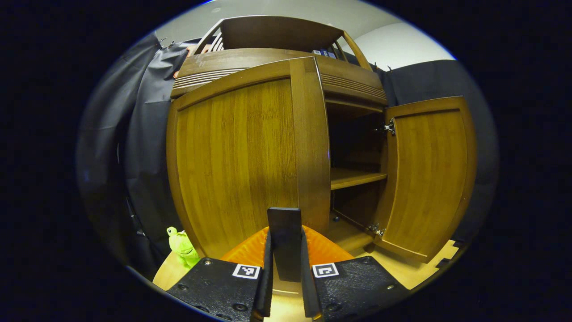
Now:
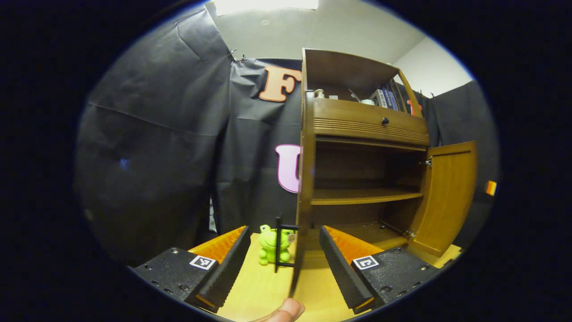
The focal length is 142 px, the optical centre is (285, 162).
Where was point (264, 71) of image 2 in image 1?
[185, 51]
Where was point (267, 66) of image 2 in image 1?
[189, 46]
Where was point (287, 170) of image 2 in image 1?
hidden
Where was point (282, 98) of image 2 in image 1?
hidden
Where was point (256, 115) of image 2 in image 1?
[165, 96]
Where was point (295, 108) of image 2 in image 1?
hidden
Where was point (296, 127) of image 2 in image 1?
hidden
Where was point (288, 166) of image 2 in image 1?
hidden
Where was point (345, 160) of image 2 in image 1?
hidden
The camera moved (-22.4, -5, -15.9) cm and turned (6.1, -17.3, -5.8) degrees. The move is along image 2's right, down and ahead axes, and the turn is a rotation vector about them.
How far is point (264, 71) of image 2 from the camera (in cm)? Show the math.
Same point in image 1: (185, 51)
Lens distortion: too large to triangulate
Depth ≈ 78.5 cm
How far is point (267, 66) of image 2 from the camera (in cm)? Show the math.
Same point in image 1: (189, 46)
Lens distortion: too large to triangulate
Depth ≈ 78.6 cm
